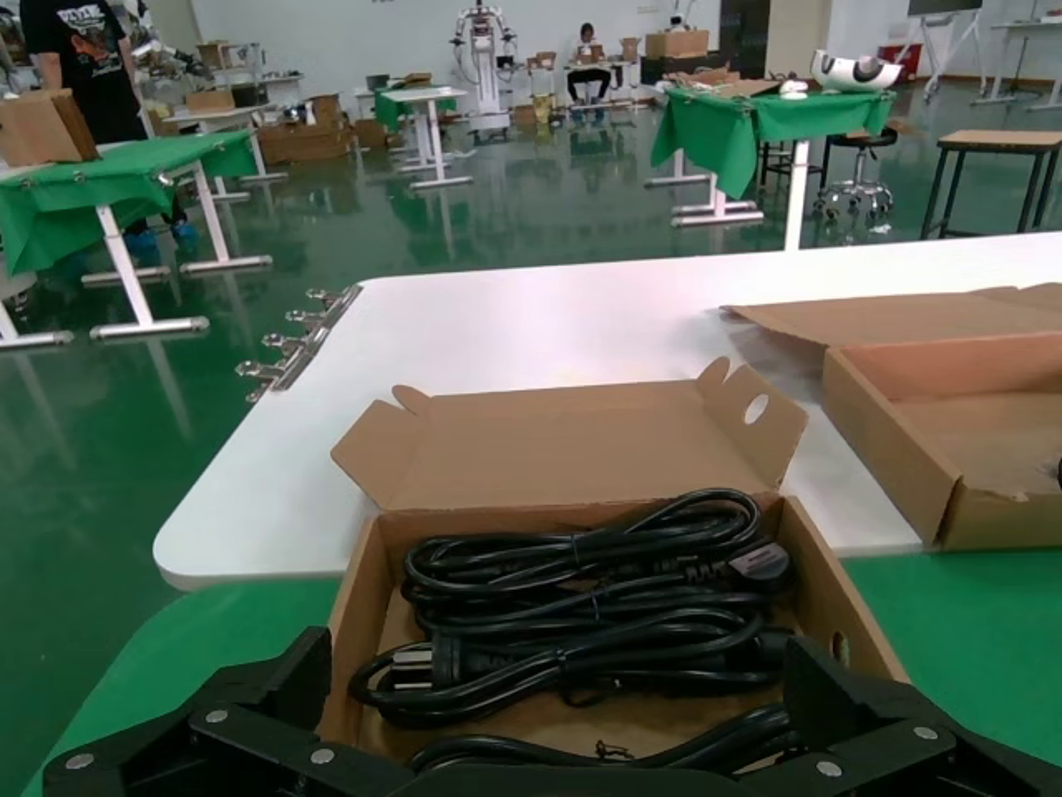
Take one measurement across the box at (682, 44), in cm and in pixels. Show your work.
Physical span ≈ 48.1 cm
Opposite edges: (646, 44), (709, 44)
Apparent span = 709 - 646 = 63 px
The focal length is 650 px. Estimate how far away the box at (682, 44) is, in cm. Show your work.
Distance from the camera = focal length × physical span / apparent span = 650 × 48.1 / 63 = 496.3 cm
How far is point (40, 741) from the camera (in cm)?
121.2
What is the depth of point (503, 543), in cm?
37.8
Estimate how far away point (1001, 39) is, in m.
5.415
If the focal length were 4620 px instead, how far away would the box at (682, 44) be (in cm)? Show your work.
Distance from the camera = focal length × physical span / apparent span = 4620 × 48.1 / 63 = 3527.3 cm
